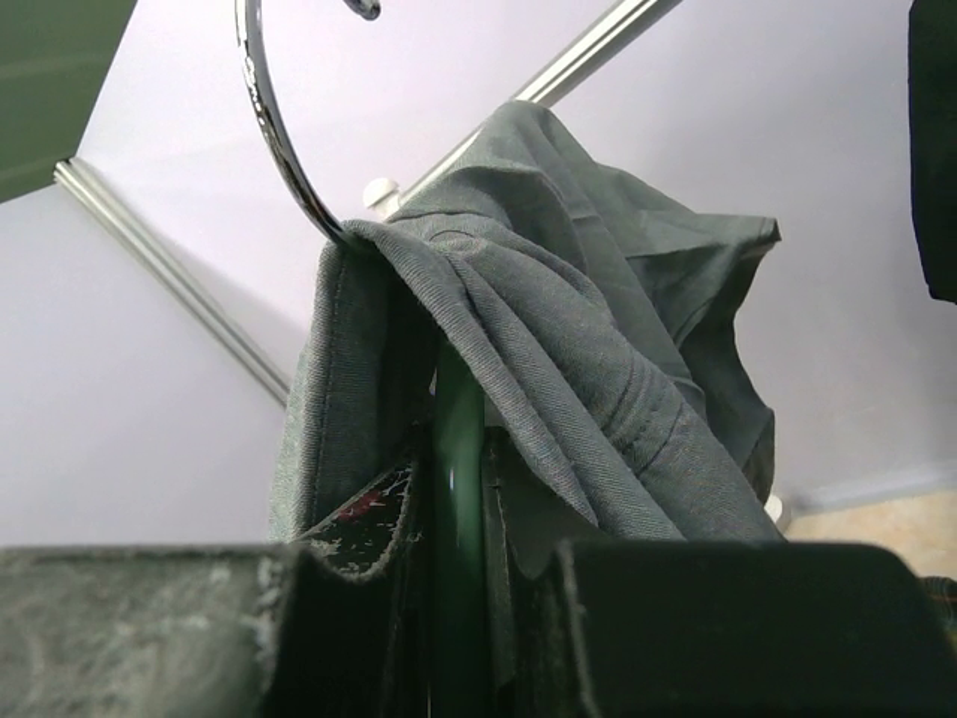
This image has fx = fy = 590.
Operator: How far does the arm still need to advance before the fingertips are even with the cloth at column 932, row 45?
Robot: In the pointing direction, the distance still to close between the jaws and the cloth at column 932, row 45 is 0.170 m.
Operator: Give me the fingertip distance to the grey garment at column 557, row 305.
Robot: The distance separating the grey garment at column 557, row 305 from the fingertips is 0.044 m.
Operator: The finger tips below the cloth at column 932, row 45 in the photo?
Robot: Yes.
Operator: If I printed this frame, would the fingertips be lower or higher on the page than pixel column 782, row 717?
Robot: In the frame, the fingertips appear higher than pixel column 782, row 717.
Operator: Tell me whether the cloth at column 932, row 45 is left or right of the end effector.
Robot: With respect to the fingers, the cloth at column 932, row 45 is located on the right.
